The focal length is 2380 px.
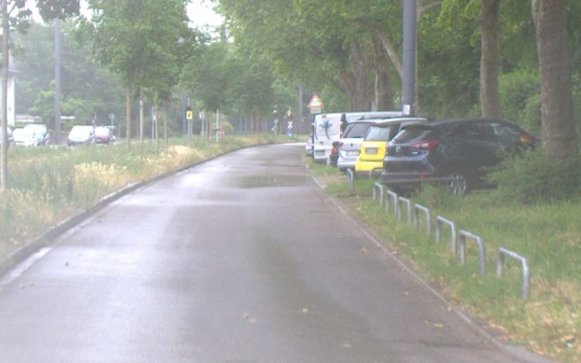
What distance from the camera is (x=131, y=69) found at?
67.2m

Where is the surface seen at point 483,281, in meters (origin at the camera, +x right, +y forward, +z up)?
(1.87, 23.27, -0.97)

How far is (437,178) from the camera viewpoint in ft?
139

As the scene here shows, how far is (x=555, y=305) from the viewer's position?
66.3ft

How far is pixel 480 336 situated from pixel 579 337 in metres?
1.18

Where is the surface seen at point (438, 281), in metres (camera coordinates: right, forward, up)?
(1.55, 24.93, -1.04)

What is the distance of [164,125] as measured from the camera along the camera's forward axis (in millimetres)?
74277

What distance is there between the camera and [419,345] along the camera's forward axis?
17994 mm

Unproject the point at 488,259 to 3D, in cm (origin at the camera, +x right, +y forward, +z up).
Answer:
(214, 2594, -84)

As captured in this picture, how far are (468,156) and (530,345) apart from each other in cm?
2598

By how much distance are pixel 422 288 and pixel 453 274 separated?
150 cm

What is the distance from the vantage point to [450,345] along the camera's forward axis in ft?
59.6

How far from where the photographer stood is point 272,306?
69.6 feet

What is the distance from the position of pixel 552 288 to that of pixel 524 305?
0.69 meters

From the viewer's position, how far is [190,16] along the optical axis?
6819 centimetres

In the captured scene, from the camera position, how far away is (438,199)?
130 ft
